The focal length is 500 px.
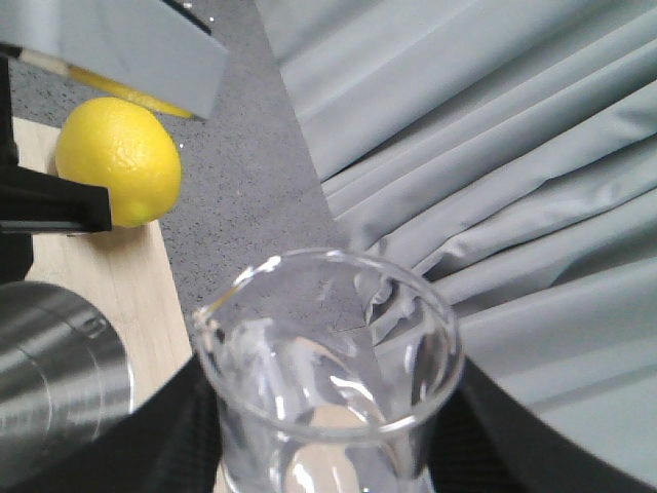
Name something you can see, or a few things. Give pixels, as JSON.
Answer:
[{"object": "small clear glass beaker", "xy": [329, 361]}]

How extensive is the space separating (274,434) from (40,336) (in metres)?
0.082

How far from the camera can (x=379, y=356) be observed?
127 millimetres

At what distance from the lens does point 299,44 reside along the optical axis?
734 mm

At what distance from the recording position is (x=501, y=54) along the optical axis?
1.939ft

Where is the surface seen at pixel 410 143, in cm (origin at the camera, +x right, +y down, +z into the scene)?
(9.9, -11.7, 63.9)

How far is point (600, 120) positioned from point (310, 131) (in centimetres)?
35.5

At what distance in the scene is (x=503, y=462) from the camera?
0.068m

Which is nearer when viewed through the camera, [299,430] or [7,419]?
[299,430]

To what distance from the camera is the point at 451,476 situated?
0.094 metres

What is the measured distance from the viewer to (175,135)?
0.450m

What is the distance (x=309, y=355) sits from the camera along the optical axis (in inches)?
5.15

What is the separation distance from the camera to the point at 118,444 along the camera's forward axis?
72 mm

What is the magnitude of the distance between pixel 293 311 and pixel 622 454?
53.4 cm

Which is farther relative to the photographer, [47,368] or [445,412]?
[47,368]

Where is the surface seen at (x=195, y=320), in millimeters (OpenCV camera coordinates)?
(-28, 17, 102)

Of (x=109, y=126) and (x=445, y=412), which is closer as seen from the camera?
(x=445, y=412)

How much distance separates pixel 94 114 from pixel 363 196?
1.335 feet
